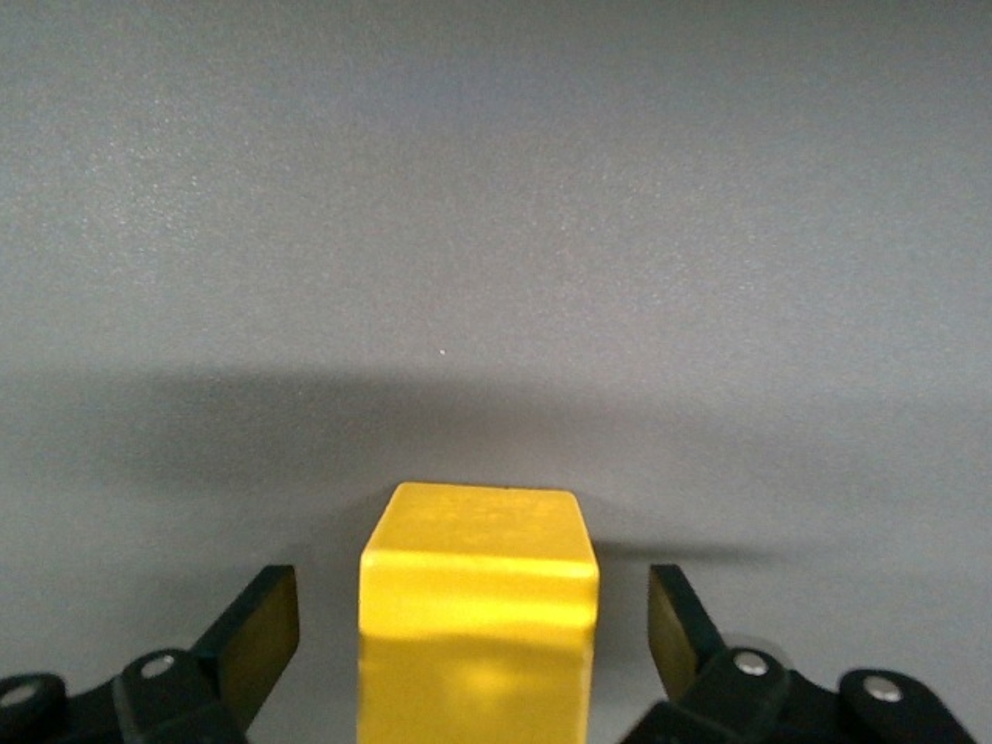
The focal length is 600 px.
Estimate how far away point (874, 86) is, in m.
0.159
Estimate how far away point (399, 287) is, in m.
0.163
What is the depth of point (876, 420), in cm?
16.9
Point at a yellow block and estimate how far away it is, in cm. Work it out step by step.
Position in the image: (481, 577)
Edges: (360, 613), (595, 616)
Apparent span = √((595 − 360)² + (616 − 613)²) = 235 px
Physical span ≈ 4.7 cm
Distance = focal length × physical span / apparent span = 600 × 4.7 / 235 = 12.0 cm
